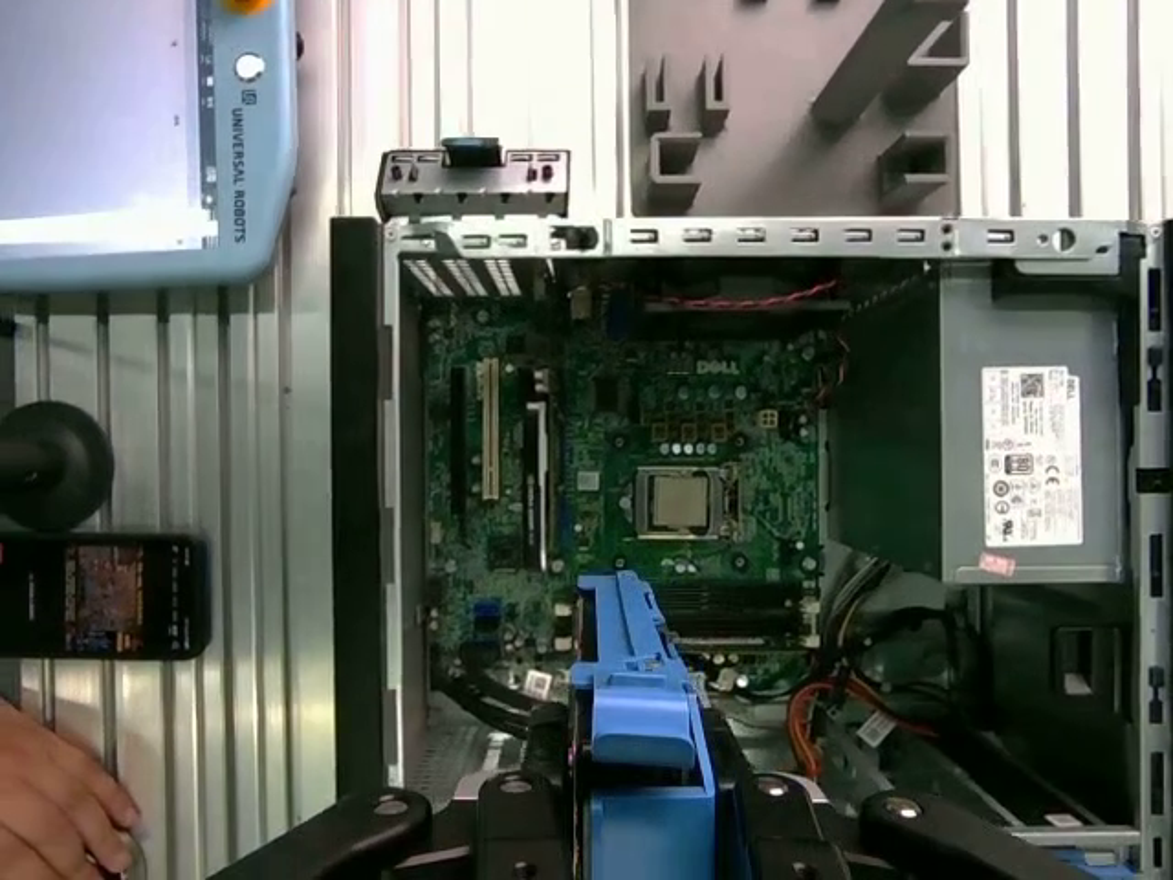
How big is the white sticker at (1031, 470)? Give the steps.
True size ≈ 7.7 cm
Edges: (1029, 366), (1034, 544)
Size in the image = √((1034 - 1029)² + (544 - 366)²) = 178 px
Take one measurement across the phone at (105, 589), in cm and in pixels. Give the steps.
True size ≈ 7.8 cm
Edges: (105, 534), (105, 657)
Size in the image = 657 - 534 = 123 px
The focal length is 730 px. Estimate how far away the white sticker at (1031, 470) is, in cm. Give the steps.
Distance from the camera = focal length × true size / size in the image = 730 × 7.7 / 178 = 31.6 cm
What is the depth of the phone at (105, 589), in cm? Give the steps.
Distance from the camera = focal length × true size / size in the image = 730 × 7.8 / 123 = 46.3 cm
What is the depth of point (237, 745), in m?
0.47
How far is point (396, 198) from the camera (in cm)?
33.3
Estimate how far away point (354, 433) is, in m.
0.29
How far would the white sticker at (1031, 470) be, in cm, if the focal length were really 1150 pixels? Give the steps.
Distance from the camera = focal length × true size / size in the image = 1150 × 7.7 / 178 = 49.7 cm
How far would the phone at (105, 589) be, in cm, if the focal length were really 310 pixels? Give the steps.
Distance from the camera = focal length × true size / size in the image = 310 × 7.8 / 123 = 19.7 cm
